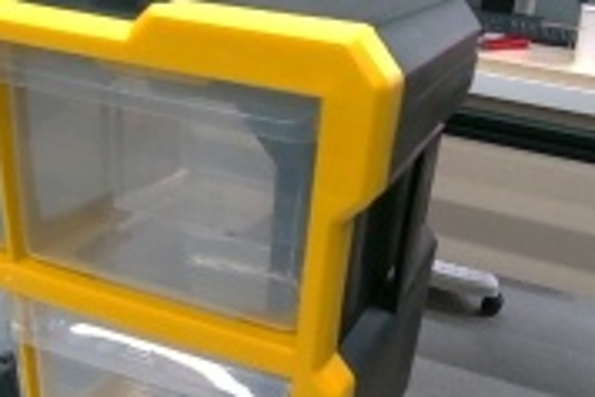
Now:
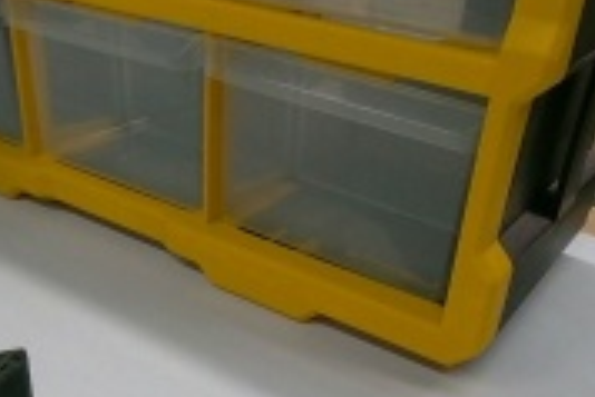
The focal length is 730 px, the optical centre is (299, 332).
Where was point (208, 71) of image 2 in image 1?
out of view
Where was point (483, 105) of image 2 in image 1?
out of view
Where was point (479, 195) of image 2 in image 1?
out of view
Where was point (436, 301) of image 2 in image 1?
out of view
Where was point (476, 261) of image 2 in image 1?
out of view
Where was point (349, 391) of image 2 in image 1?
out of view
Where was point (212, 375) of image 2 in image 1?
out of view
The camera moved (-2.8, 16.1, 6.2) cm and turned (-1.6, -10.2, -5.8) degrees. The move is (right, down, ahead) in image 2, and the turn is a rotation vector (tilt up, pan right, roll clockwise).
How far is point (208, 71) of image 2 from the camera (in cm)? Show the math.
Same point in image 1: out of view, so can't triangulate
Depth ≈ 28.0 cm
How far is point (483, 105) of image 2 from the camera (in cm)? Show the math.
Same point in image 1: out of view, so can't triangulate
Depth ≈ 23.1 cm
